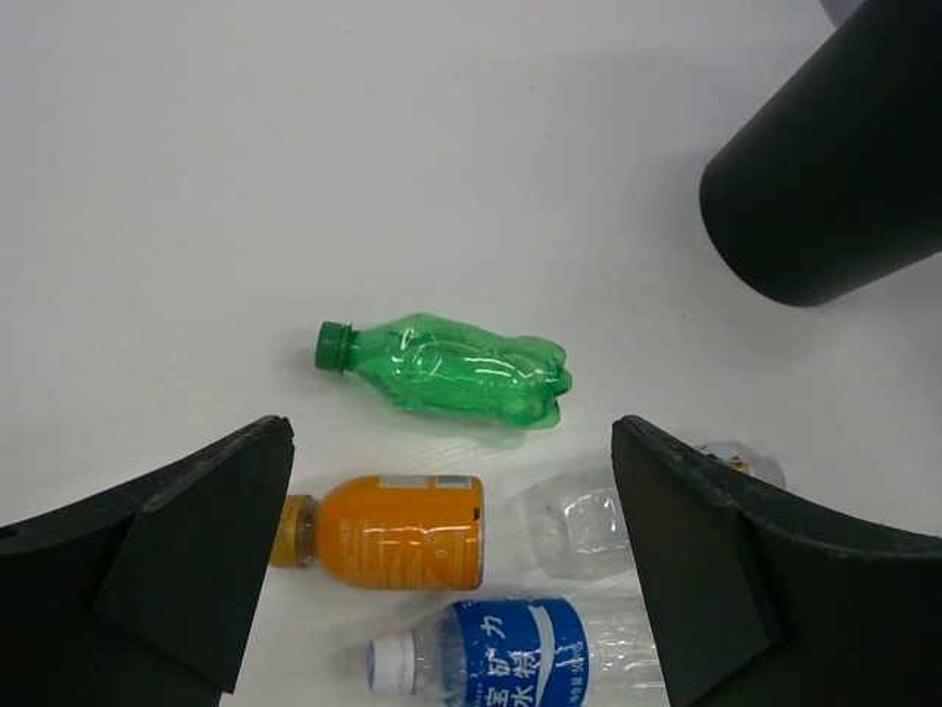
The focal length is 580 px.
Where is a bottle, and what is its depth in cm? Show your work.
Location: (433, 364)
Endpoints: (319, 340), (562, 393)
Size in the image = √((562 - 319)² + (393 - 340)²) = 249 px
Real size ≈ 15.6 cm
Depth = focal length × real size / size in the image = 580 × 15.6 / 249 = 36.3 cm
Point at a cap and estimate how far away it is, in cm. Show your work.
Location: (390, 656)
Endpoints: (368, 662), (414, 662)
Size in the image = 414 - 368 = 46 px
Real size ≈ 2.4 cm
Depth = focal length × real size / size in the image = 580 × 2.4 / 46 = 30.3 cm
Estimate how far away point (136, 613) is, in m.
0.080
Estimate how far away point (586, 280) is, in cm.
46.3
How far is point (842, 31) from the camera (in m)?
0.400
